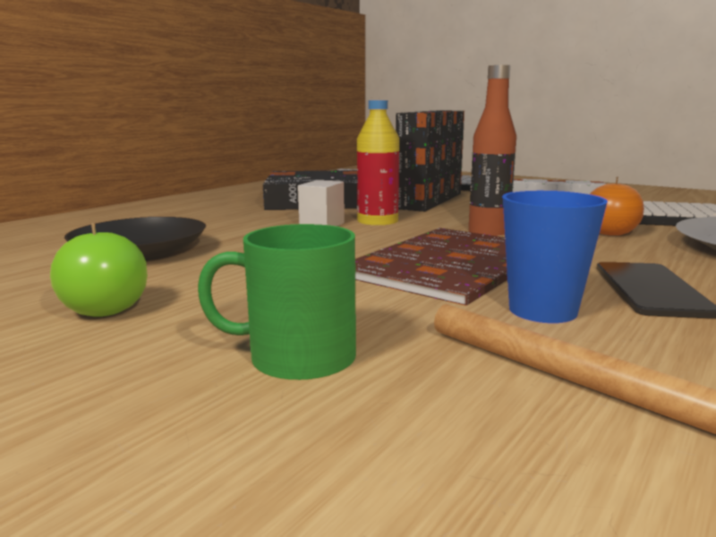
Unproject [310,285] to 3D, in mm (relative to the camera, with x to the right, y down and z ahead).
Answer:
(-32, 11, 371)

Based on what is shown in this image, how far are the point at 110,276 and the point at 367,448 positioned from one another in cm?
28.8

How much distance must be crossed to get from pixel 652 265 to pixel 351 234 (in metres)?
0.400

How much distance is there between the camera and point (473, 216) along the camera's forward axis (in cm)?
80.4

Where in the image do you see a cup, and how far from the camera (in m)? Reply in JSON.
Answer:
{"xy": [549, 251], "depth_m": 0.459}

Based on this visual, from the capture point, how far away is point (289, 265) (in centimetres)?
36.6

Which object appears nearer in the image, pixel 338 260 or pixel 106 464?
pixel 106 464

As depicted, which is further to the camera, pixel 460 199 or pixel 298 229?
pixel 460 199

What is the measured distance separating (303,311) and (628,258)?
479 millimetres

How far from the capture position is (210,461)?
303 millimetres

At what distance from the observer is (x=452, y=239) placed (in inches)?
28.74

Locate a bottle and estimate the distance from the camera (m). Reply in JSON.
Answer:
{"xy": [378, 167], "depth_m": 0.840}

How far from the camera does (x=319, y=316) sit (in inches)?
14.93

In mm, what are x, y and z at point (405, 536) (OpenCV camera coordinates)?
(22, 121, 250)

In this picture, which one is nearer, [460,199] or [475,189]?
[475,189]

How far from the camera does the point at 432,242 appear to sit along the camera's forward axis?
0.713 m

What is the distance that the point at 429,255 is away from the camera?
25.83 inches

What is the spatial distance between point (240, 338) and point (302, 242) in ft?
0.319

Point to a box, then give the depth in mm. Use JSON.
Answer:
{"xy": [430, 157], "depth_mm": 949}

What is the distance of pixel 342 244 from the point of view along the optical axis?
377mm
